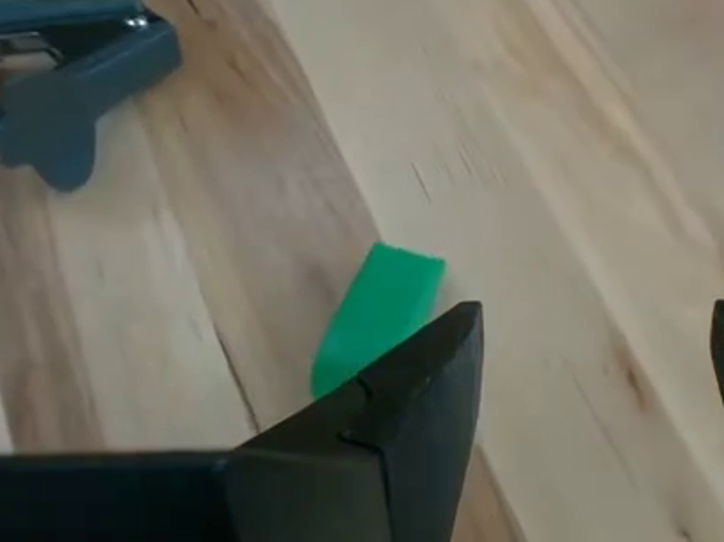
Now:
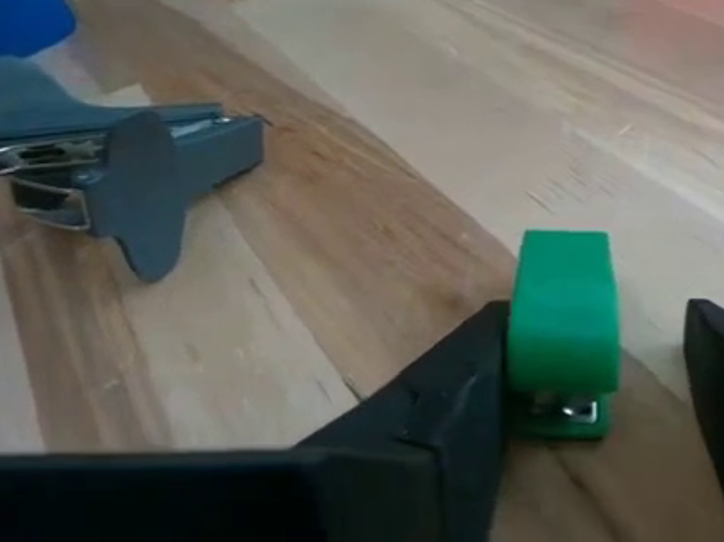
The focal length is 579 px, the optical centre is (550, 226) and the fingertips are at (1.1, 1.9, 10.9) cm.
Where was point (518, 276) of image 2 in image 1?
[349, 292]
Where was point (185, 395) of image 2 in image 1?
[92, 309]
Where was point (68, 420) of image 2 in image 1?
[5, 311]
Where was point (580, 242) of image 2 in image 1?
[414, 266]
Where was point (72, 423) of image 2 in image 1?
[5, 318]
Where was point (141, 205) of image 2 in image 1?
[52, 135]
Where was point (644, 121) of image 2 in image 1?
[558, 98]
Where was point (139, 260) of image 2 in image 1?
[53, 178]
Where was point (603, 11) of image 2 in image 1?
out of view
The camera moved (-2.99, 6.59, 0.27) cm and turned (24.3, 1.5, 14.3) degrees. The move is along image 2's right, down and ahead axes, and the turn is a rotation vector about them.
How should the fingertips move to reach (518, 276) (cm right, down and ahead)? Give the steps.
Same point in image 1: (349, 292)
Lens distortion: small
With the camera's turn undone = (349, 292) rotated by (-24.3, -1.5, -14.3) degrees = (355, 635)
Shift in y = 635 - 276 = 359 px
Pixels from centre = 635 - 226 = 409 px
Depth = (focal length * move down - pixels from centre * move ahead) / shift = (579 * 6.59 - 409 * 0.27) / 359 = (3815.61 - 110.43) / 359 = 3705.18 / 359 = 10.3 cm
Right of the camera = (x - centre x) * depth / focal length = (518 - 550) * 10.3 / 579 = -0.6 cm
Down from the camera = (y - centre y) * depth / focal length = (276 - 226) * 10.3 / 579 = 0.9 cm
From the fingertips = (right, down, depth) - fingertips = (-0.6, 0.9, 10.3) - (1.1, 1.9, 10.9) = (-1.7, -1.0, -0.6) cm
If I closed now, would that point be between the fingertips? maybe
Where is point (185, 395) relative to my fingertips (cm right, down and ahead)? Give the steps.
Same point in image 1: (92, 309)
Lens distortion: small
With the camera's turn undone = (92, 309) rotated by (-24.3, -1.5, -14.3) degrees = (35, 753)
Shift in y = 753 - 395 = 358 px
Pixels from centre = 753 - 226 = 527 px
Depth = (focal length * move down - pixels from centre * move ahead) / shift = (579 * 6.59 - 527 * 0.27) / 358 = (3815.61 - 142.29) / 358 = 3673.32 / 358 = 10.3 cm
Right of the camera = (x - centre x) * depth / focal length = (185 - 550) * 10.3 / 579 = -6.5 cm
Down from the camera = (y - centre y) * depth / focal length = (395 - 226) * 10.3 / 579 = 3.0 cm
From the fingertips = (right, down, depth) - fingertips = (-6.5, 3.0, 10.3) - (1.1, 1.9, 10.9) = (-7.6, 1.1, -0.6) cm
If I closed now, would that point be between the fingertips? no
